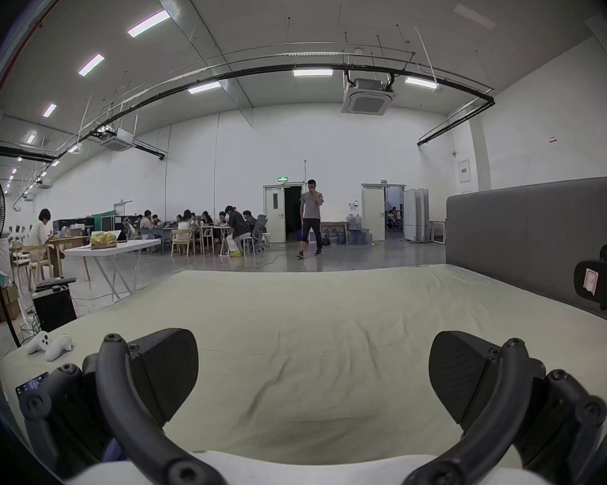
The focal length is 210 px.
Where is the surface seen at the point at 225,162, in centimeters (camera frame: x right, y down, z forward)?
(-300.0, -301.8, 712.5)

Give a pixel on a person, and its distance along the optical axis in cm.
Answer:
(310, 216), 498.2 cm

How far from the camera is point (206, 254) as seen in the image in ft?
17.300

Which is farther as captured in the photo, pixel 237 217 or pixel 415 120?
pixel 415 120

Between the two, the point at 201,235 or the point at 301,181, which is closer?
the point at 201,235

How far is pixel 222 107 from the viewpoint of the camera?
6.503 meters

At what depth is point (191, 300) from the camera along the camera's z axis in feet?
2.781

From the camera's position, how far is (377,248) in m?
5.819

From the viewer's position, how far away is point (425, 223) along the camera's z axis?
6129 mm

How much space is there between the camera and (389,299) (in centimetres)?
81.0

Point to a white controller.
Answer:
[53,346]

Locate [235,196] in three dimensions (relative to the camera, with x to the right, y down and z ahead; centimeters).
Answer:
(-252.5, -166.5, 728.2)

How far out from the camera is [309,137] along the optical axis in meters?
6.956

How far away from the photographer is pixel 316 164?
7.088 meters

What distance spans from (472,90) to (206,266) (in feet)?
23.018

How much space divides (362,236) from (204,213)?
534.2 cm

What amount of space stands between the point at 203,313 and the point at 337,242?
616.5 cm

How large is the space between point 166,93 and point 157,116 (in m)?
4.522

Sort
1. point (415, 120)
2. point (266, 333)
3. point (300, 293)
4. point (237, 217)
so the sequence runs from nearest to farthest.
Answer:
point (266, 333), point (300, 293), point (237, 217), point (415, 120)
